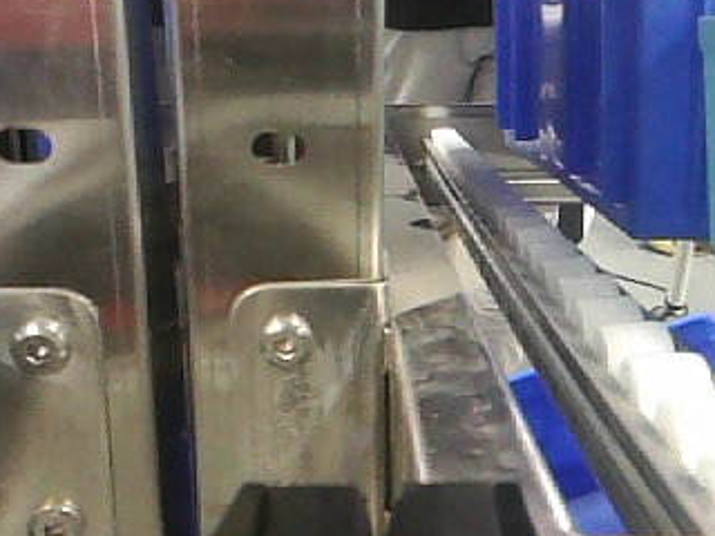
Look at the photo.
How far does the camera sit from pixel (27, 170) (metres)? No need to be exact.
0.26 m, roughly.
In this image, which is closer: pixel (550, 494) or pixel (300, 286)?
Pixel (550, 494), I think.
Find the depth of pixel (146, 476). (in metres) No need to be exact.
The depth is 0.27 m.
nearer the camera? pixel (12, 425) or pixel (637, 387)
Pixel (12, 425) is nearer the lens.
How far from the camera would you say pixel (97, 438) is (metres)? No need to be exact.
Its depth is about 0.26 m.
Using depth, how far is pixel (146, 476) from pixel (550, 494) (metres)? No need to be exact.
I'd say 0.13 m.
